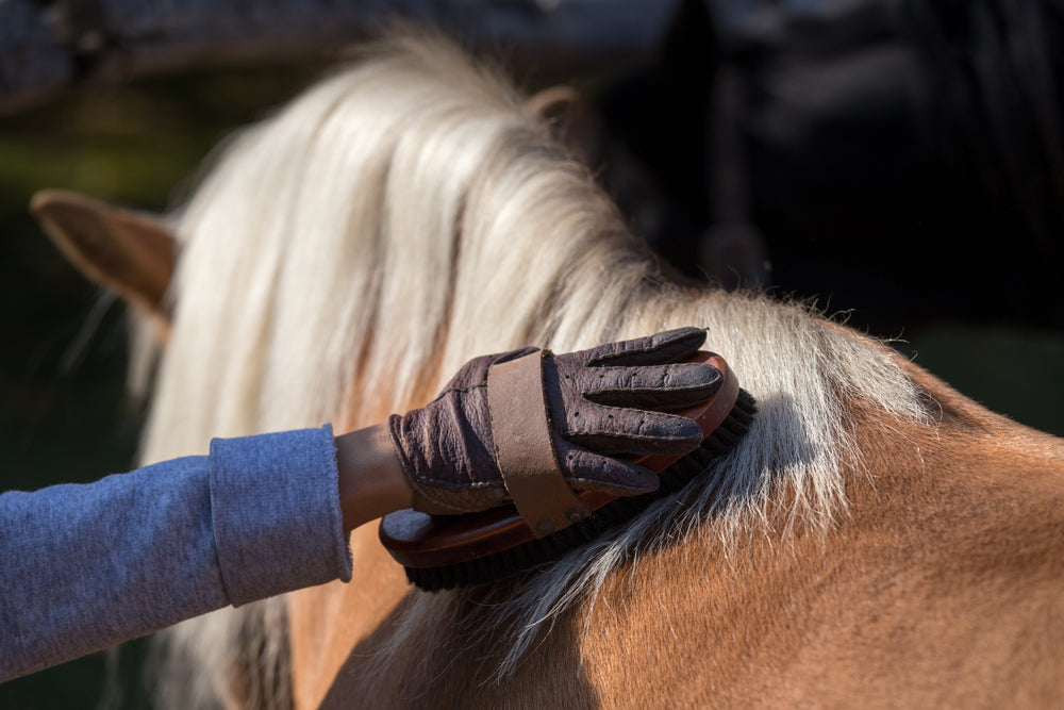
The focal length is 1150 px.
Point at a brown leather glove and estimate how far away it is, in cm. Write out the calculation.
Position in the image: (577, 420)
Opposite edges: (401, 462), (720, 379)
Apparent span = √((720 - 401)² + (462 - 379)²) = 330 px
Physical span ≈ 15.5 cm
Distance from the camera = focal length · physical span / apparent span = 1150 · 15.5 / 330 = 54.0 cm
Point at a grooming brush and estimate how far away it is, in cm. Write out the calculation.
Position in the image: (514, 538)
Opposite edges: (409, 576), (757, 410)
Apparent span = √((757 - 409)² + (576 - 410)²) = 386 px
Physical span ≈ 19.1 cm
Distance from the camera = focal length · physical span / apparent span = 1150 · 19.1 / 386 = 56.9 cm
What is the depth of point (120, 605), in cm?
52.7
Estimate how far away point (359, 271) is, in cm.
75.5
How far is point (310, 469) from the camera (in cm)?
53.9
